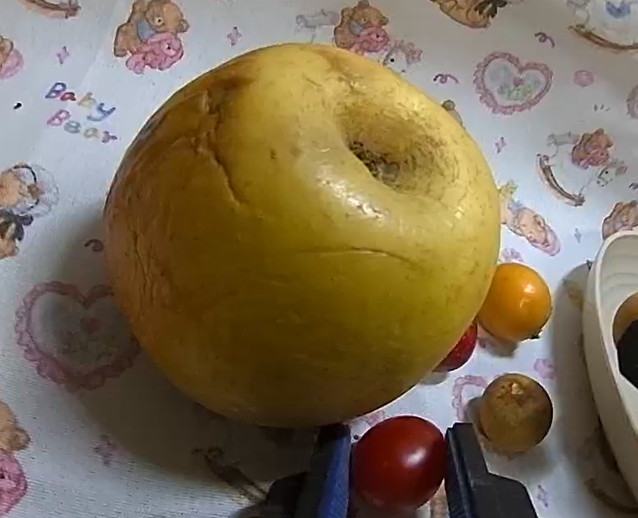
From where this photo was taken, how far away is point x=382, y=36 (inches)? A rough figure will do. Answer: 8 in.
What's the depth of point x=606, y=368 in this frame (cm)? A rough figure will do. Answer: 15 cm.
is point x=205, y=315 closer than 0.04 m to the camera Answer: No.
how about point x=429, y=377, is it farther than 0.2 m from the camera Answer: No.
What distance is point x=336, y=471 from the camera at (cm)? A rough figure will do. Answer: 10 cm.
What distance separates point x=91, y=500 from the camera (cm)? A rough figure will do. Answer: 10 cm.
